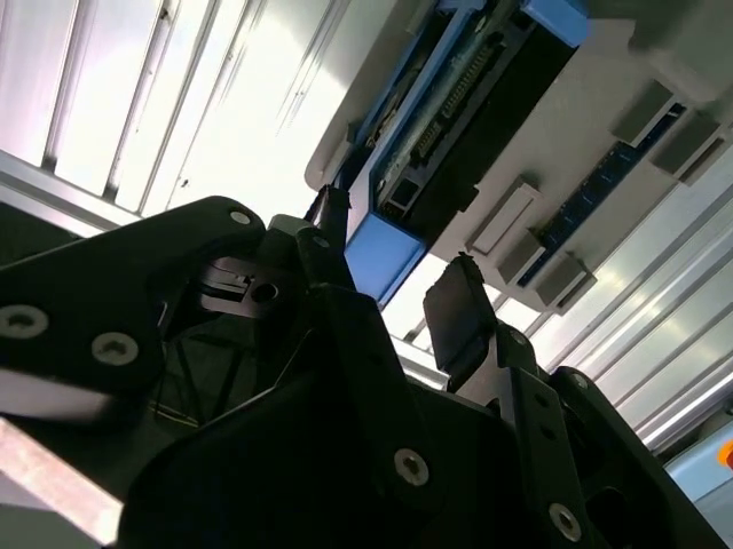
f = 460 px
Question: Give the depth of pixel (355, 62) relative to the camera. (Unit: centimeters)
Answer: Somewhere near 26.2 centimeters.

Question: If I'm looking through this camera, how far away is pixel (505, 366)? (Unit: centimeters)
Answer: The camera is 10.6 centimeters from pixel (505, 366).

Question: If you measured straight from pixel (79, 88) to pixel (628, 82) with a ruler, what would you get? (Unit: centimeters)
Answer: 32.2 centimeters or so.

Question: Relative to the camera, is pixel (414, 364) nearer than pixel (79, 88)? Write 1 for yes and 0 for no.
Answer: 0

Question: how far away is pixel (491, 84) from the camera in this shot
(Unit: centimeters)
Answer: It's roughly 12.2 centimeters from the lens.

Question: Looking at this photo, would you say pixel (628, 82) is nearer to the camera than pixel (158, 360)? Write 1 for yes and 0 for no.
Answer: 0

